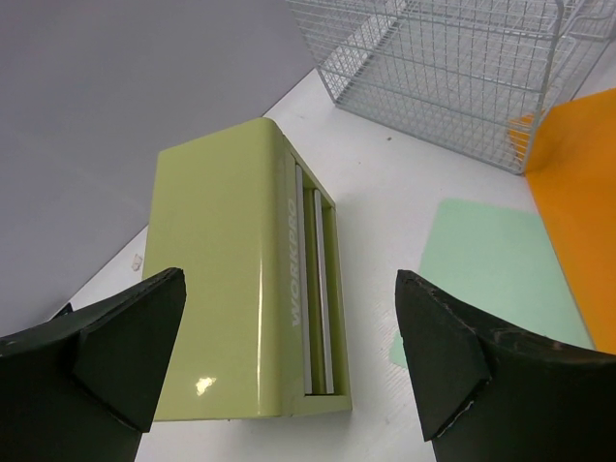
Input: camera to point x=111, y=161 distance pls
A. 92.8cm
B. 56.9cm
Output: B.
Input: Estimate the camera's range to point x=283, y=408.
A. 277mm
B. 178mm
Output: A.
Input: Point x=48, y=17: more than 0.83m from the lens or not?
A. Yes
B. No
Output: B.
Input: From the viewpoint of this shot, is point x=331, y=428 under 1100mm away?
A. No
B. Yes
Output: B.
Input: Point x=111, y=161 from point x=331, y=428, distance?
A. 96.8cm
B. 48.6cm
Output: B.
